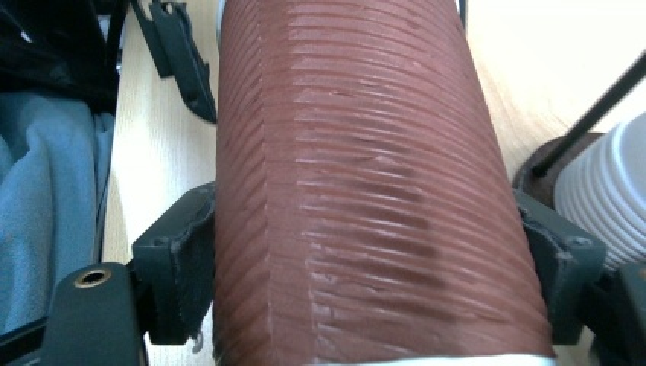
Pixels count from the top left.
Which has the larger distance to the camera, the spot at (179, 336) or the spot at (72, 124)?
spot at (72, 124)
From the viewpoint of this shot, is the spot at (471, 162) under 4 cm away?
no
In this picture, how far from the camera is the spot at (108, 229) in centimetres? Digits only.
20.5
